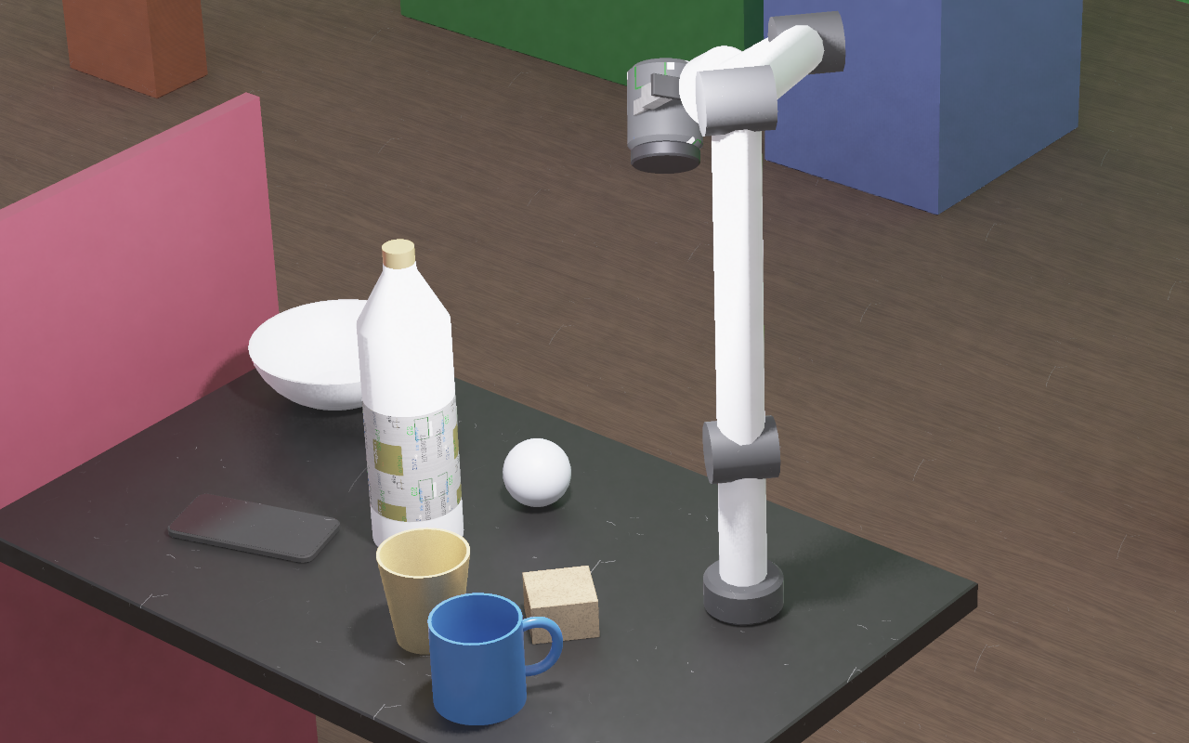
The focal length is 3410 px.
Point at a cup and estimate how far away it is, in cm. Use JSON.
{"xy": [421, 580], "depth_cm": 305.3}
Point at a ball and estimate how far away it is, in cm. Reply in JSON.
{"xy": [537, 473], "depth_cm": 328.4}
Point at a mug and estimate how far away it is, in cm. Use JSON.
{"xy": [483, 658], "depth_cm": 297.2}
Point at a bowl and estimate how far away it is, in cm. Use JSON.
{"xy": [312, 354], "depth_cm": 358.1}
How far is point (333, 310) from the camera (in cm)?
359.2
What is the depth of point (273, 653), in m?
3.12
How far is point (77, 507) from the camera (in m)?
3.35
